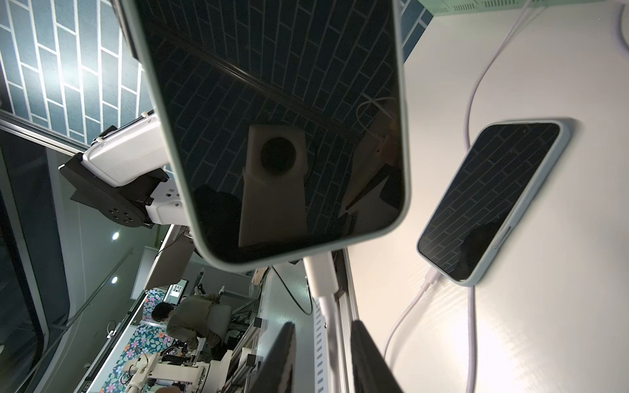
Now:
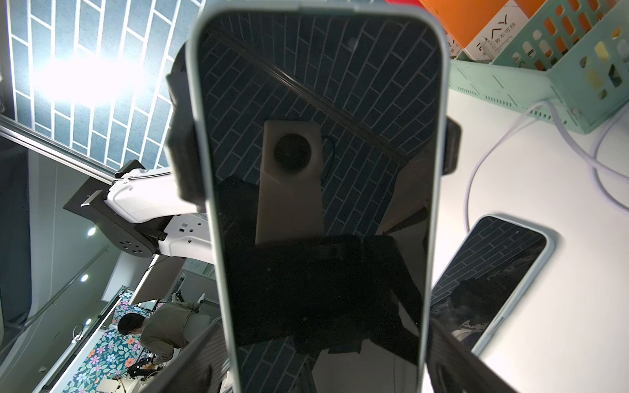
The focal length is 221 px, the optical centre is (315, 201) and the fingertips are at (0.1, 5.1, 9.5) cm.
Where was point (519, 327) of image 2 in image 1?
[529, 234]
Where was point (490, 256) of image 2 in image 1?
[490, 178]
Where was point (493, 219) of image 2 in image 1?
[495, 130]
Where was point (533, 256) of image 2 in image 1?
[542, 155]
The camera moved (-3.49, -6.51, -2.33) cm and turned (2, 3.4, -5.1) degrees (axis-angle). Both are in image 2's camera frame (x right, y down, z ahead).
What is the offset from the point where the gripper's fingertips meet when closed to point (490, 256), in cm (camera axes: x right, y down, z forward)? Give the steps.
In image 1: (490, 178)
Lens distortion: small, but non-square pixels can throw off triangulation
Depth by eye: about 24.3 cm
Right of the camera: about 19.3 cm
Down from the camera: about 5.6 cm
Offset = (right, down, depth) - fingertips = (19.3, 5.6, 24.3) - (0.1, 5.1, 9.5) = (19.2, 0.5, 14.8) cm
If I closed now, would that point be between the fingertips? no
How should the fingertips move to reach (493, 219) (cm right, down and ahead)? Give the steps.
In image 1: (495, 130)
Lens distortion: small, but non-square pixels can throw off triangulation
Depth by eye: about 26.0 cm
Right of the camera = (x - centre x) * depth / focal length = (493 - 315) * 26.0 / 221 = 20.9 cm
Down from the camera = (y - centre y) * depth / focal length = (219 - 201) * 26.0 / 221 = 2.1 cm
Offset = (right, down, depth) - fingertips = (20.9, 2.1, 26.0) - (0.1, 5.1, 9.5) = (20.8, -3.0, 16.5) cm
If I closed now, would that point be between the fingertips? no
